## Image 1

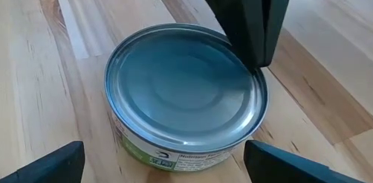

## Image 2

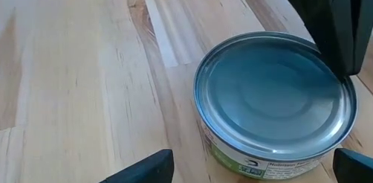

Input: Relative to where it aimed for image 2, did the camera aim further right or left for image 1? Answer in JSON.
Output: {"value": "right"}
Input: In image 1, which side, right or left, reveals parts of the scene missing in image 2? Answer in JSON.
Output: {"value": "right"}
